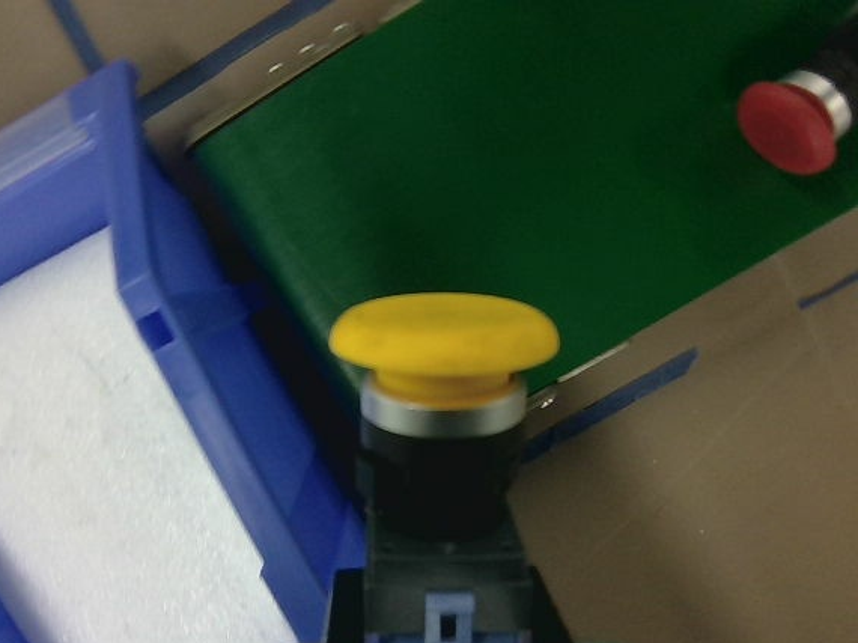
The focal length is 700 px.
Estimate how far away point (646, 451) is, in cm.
33.8
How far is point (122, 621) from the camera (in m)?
0.321
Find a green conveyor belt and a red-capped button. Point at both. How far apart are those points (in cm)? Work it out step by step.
Green conveyor belt: pixel (545, 154), depth ~ 24.8 cm
Red-capped button: pixel (786, 124), depth ~ 22.3 cm
Gap across the image ~ 7.2 cm
Depth gap = 24.8 - 22.3 = 2.5 cm
Straight-line distance = sqrt(gap across the image**2 + depth gap**2) = sqrt(7.2**2 + 2.5**2) = 7.6 cm
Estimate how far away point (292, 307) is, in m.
0.262
